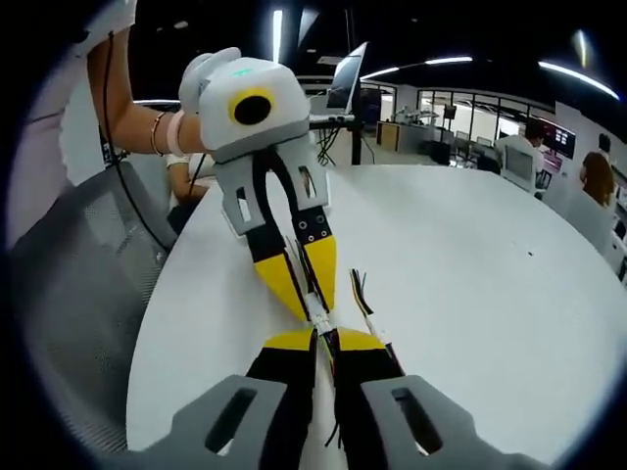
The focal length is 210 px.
Prompt: Give me the range from the camera to the white connector @ column 318, row 317. Measure in meters. Digits only.
Response: 0.130

Prompt: As seen in the photo, which lies farther from the camera: the stand @ column 357, row 143 or the spot at pixel column 470, row 159?
Response: spot at pixel column 470, row 159

Prompt: Not the pixel distance, the real one: how far is the stand @ column 357, row 143 from the white connector @ column 318, row 317 (meters)? Digits only.
Response: 0.733

Prompt: Could you work out the distance between the spot at pixel column 244, row 225 and the spot at pixel column 429, row 89 (meters)? Digits only.
Response: 7.356

Prompt: Give me the depth of the spot at pixel column 429, row 89. Measure in meters. Digits only.
Response: 4.616

Prompt: Which has the larger distance to the camera, the spot at pixel column 437, row 153 or the spot at pixel column 336, row 115?
Response: spot at pixel column 437, row 153

Prompt: what is distance of the spot at pixel column 461, row 188 to the camera
Measure in meters. Digits only.
Response: 0.478

